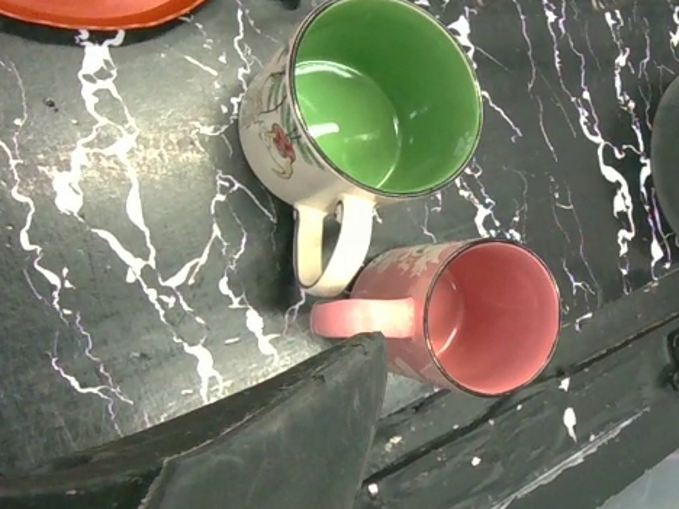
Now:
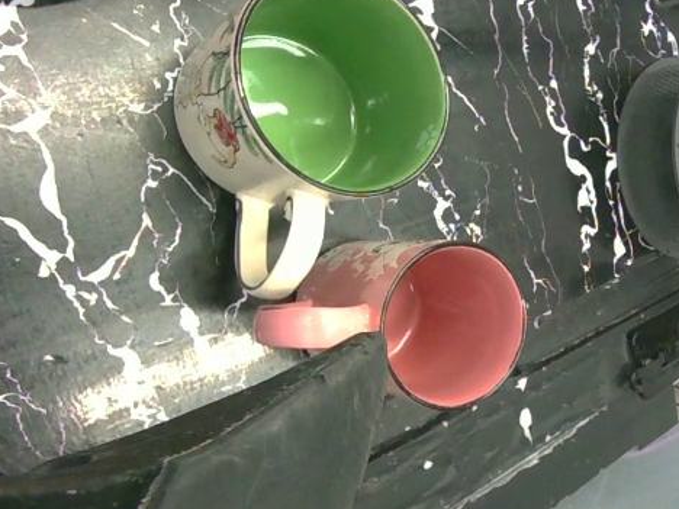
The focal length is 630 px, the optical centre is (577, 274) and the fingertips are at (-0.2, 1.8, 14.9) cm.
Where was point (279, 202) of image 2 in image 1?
[331, 209]
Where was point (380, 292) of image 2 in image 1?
[423, 285]
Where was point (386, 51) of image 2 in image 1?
[424, 66]
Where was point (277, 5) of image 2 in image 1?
[326, 30]
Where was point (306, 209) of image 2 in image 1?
[355, 211]
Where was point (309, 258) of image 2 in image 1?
[358, 257]
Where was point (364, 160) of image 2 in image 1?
[408, 167]
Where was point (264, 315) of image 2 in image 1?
[319, 309]
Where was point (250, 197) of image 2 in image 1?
[305, 207]
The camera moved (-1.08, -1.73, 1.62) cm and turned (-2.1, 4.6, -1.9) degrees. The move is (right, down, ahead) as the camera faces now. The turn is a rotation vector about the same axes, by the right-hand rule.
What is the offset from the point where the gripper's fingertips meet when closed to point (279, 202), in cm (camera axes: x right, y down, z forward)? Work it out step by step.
Same point in image 1: (331, 209)
Lens distortion: small
Without the rotation = (331, 209) rotated by (2.1, -4.6, 1.9) degrees = (272, 173)
Parallax in y = 173 − 202 = -29 px
Pixels from centre = 173 − 274 = -101 px
Depth = (focal length × move down − pixels from centre × move ahead) ÷ parallax = (630 × (-1.73) − (-101) × 1.62) ÷ (-29) = (-1089.9 − (-163.62)) ÷ (-29) = -926.28 ÷ (-29) = 31.9 cm
Right of the camera ≈ -15.3 cm
Down from the camera ≈ -3.7 cm
From the fingertips = (right, down, depth) − fingertips = (-15.3, -3.7, 31.9) − (-0.2, 1.8, 14.9) = (-15.1, -5.5, 17.0) cm
If I closed now, would that point be between the fingertips? no
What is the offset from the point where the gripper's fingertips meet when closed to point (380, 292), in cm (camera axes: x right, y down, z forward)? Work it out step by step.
Same point in image 1: (423, 285)
Lens distortion: small
Without the rotation = (423, 285) rotated by (2.1, -4.6, 1.9) degrees = (368, 256)
Parallax in y = 256 − 292 = -36 px
Pixels from centre = 256 − 274 = -18 px
Depth = (focal length × move down − pixels from centre × move ahead) ÷ parallax = (630 × (-1.73) − (-18) × 1.62) ÷ (-36) = (-1089.9 − (-29.16)) ÷ (-36) = -1060.74 ÷ (-36) = 29.5 cm
Right of the camera = (x − centre x) × depth ÷ focal length = (380 − 577) × 29.5 ÷ 630 = -9.2 cm
Down from the camera = (y − centre y) × depth ÷ focal length = (292 − 274) × 29.5 ÷ 630 = 0.8 cm
From the fingertips = (right, down, depth) − fingertips = (-9.2, 0.8, 29.5) − (-0.2, 1.8, 14.9) = (-9.0, -1.0, 14.6) cm
If I closed now, would that point be between the fingertips? no
